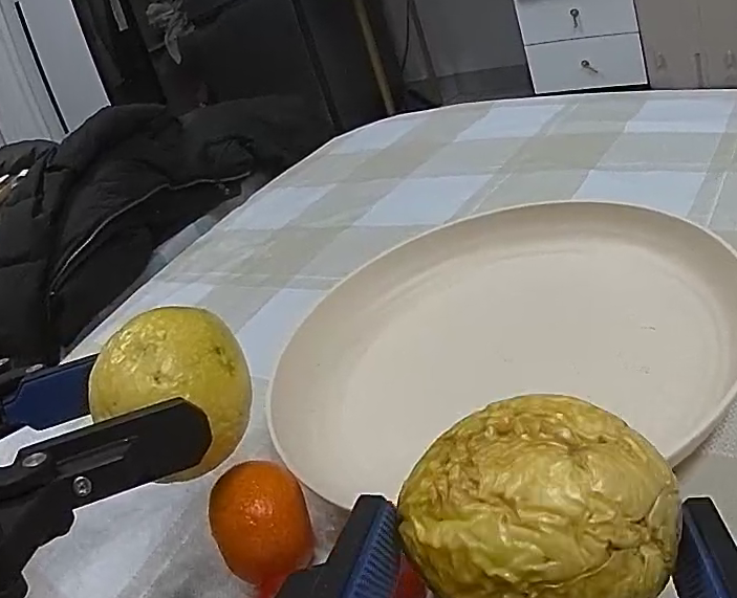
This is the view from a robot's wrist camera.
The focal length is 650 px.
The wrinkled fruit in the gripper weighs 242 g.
- Give me the depth of the orange located at x=261, y=519. (in centimeters) Number only.
= 19.7
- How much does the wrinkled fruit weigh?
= 242 g
- Estimate the distance between the camera and the point located at x=541, y=519. (in centimeters) Number only.
= 8.9
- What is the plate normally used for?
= Serving or holding food
- Is the spot at x=19, y=168 less than 80 cm from the camera?
= No.
- Taking depth into account, what's the distance between the point located at x=541, y=519 and the dark coat located at x=106, y=200? (in centimeters) Number only.
= 84.6
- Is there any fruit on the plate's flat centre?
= No, the centre of the plate is empty.
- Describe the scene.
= Robot grippers are working over a table with a checked cloth, holding a wrinkled yellowish fruit and a smoother yellow one near a small orange fruit. An empty cream-coloured plate sits on the table. A dark puffy jacket and white drawers are in the background.
